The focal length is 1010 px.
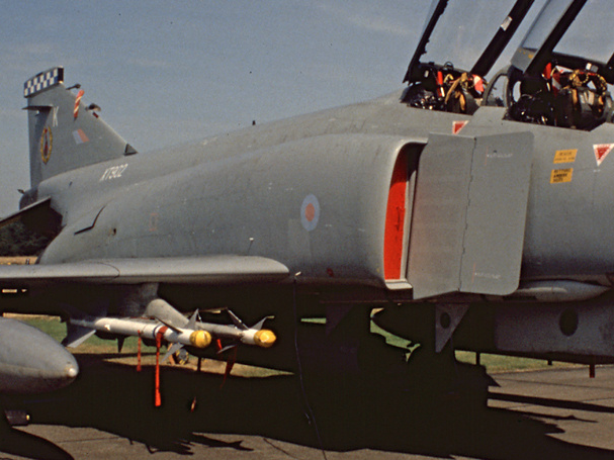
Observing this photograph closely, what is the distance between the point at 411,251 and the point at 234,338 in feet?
5.23

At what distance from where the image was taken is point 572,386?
44.6 feet

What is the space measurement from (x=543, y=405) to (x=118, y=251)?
5.15m

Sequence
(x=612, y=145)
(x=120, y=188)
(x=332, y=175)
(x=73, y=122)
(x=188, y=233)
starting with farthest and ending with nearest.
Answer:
(x=73, y=122), (x=120, y=188), (x=188, y=233), (x=332, y=175), (x=612, y=145)

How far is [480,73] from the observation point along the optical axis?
9522 mm

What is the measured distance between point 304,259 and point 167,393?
5210mm

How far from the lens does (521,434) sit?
9.45m

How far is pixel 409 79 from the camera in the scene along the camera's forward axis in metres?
9.26

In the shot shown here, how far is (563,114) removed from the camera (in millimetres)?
7666

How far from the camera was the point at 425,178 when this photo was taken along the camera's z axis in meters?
7.97

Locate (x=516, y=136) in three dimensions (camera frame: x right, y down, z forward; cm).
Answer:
(156, -69, 737)

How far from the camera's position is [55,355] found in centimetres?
833

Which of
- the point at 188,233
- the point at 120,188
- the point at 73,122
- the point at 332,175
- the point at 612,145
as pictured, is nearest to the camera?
the point at 612,145

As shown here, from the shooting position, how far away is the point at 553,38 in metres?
8.06

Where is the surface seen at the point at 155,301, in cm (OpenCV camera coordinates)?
(-133, 63, 908)

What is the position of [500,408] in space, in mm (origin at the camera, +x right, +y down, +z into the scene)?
(2179, 2011, 11274)

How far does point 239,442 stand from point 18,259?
2129 inches

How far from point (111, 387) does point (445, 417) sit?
17.7ft

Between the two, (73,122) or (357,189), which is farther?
(73,122)

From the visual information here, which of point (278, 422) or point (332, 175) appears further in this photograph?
point (278, 422)

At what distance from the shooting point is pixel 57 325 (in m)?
28.0

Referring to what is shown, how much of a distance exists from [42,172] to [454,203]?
33.3 ft

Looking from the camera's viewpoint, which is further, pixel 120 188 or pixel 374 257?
pixel 120 188
